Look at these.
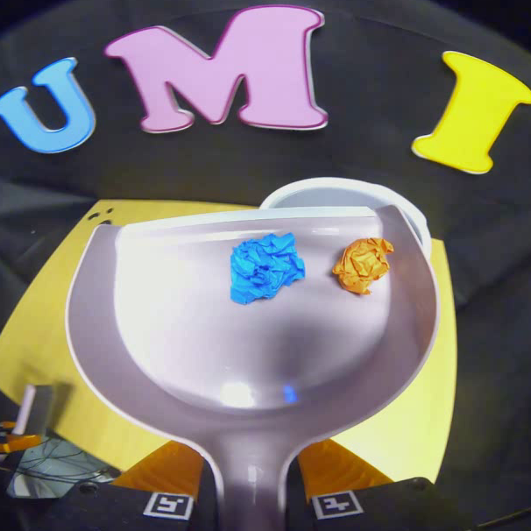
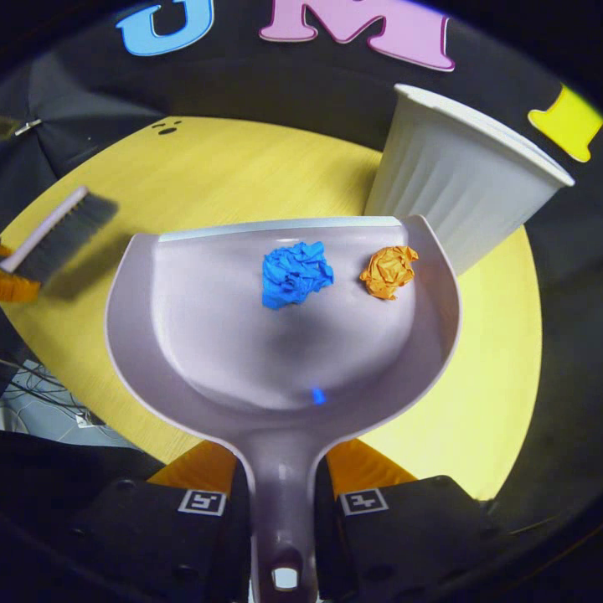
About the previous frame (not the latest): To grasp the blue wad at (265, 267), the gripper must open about 4.4 cm.
